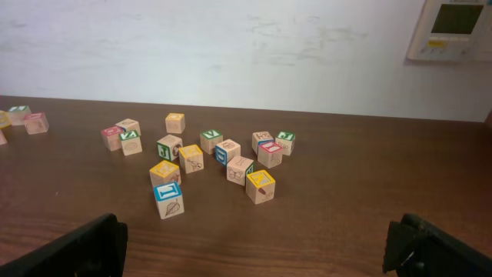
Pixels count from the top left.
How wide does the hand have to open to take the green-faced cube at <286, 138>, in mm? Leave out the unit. 32
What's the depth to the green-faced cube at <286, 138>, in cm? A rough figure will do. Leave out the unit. 44
